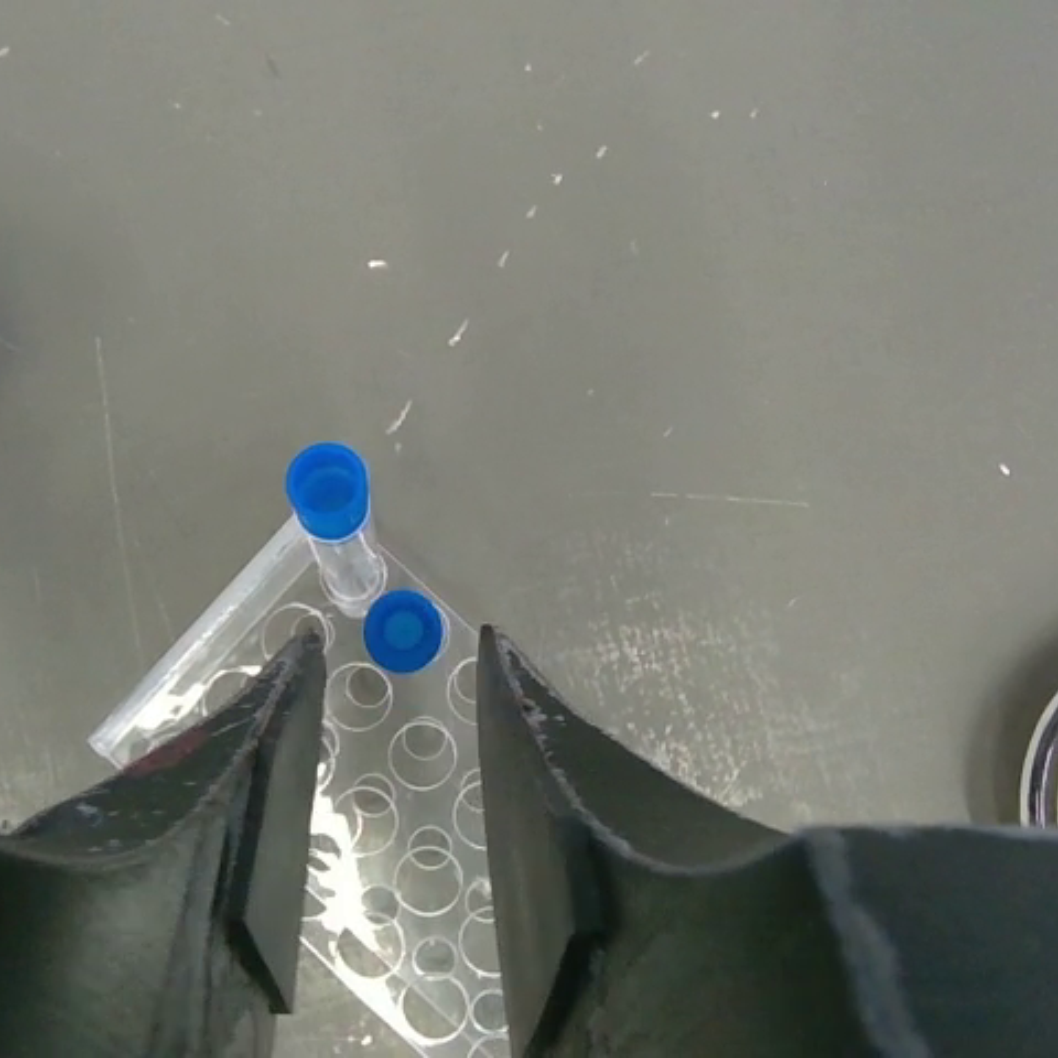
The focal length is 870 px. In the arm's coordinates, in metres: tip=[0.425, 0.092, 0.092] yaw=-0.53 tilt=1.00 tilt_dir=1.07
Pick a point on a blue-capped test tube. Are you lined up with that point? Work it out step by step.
Blue-capped test tube: pixel (327, 479)
Going straight down, the gripper lands at: (401, 653)
Error right in the picture ≈ -0.011 m
Error up in the picture ≈ 0.026 m
Picture right, in the arm's axes = (cos(yaw), sin(yaw)) = (cos(-0.53), sin(-0.53)) = (0.863, -0.506)
Picture up, in the arm's axes = (-sin(yaw), cos(yaw)) = (0.506, 0.863)
Move = error right × picture right + error up × picture up = -0.011 × (0.863, -0.506) + 0.026 × (0.506, 0.863) = (0.004, 0.028) m
Target = tip + move = (0.425, 0.092) + (0.004, 0.028) = (0.429, 0.120) m
Length of the move = √(0.004² + 0.028²) = 0.028 m
Lined up (within 0.02 m)? 0.028 ≥ 0.02, so no
